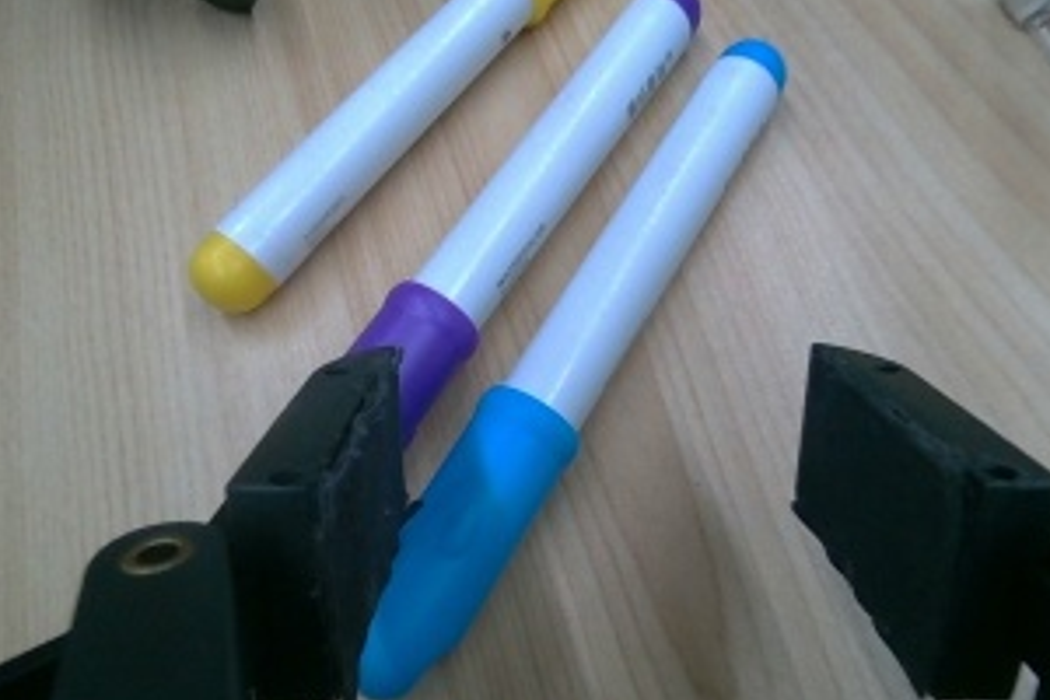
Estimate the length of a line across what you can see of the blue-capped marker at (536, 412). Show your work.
True span ≈ 13.2 cm
Endpoints: (365, 690), (764, 44)
Span in the image = √((764 - 365)² + (690 - 44)²) = 759 px
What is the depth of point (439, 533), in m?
0.11
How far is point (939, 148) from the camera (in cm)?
15.1
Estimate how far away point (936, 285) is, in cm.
13.8
